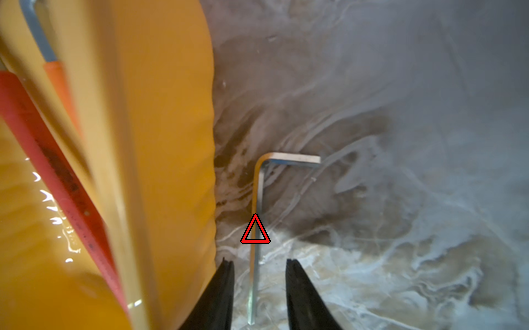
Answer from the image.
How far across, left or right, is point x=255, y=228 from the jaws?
left 0.4 cm
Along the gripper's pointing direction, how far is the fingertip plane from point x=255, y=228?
2.2 cm
